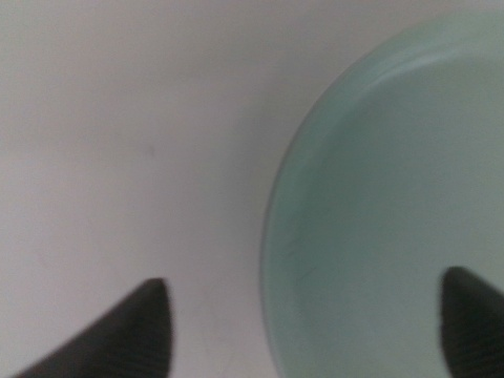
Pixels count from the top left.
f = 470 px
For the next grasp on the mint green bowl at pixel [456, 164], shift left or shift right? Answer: Relative to my fingers, the mint green bowl is on my right.
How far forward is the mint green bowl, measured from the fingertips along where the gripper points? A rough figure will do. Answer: The forward offset of the mint green bowl from the gripper's fingertips along the approach axis is 99 mm.
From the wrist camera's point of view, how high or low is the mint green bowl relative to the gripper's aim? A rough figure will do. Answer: In the gripper's frame, the mint green bowl sits relative to its pointing line, up or down, at 7 mm up.
